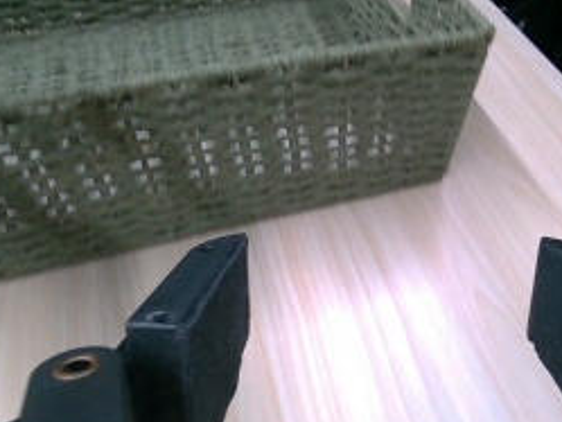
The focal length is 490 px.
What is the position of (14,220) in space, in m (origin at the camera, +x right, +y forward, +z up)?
(-0.138, 0.275, -0.005)

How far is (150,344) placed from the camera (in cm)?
6.8

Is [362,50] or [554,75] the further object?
[554,75]

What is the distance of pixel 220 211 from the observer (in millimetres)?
307

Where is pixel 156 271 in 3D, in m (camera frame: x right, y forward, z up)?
(-0.074, 0.306, -0.037)

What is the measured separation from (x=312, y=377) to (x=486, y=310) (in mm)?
109

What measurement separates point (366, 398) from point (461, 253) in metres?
0.111

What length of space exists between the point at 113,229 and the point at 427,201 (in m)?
0.199

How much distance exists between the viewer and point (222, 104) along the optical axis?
24.9 cm

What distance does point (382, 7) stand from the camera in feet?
1.234

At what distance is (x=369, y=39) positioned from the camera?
423 millimetres

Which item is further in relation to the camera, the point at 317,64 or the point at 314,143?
the point at 314,143

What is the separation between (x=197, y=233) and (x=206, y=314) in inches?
9.72

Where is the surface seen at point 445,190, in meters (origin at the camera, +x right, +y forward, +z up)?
(0.115, 0.331, 0.014)

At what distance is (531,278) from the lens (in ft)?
0.927

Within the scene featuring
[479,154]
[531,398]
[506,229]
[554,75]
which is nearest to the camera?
[531,398]

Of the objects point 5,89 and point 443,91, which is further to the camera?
point 5,89

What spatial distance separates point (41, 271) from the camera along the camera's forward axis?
0.312 m

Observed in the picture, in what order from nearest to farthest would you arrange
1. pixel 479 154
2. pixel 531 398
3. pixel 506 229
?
pixel 531 398
pixel 506 229
pixel 479 154

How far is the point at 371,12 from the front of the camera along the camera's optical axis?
1.325 ft

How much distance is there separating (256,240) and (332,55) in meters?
0.127

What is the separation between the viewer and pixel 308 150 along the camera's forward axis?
0.939 feet

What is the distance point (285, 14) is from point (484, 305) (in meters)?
0.329
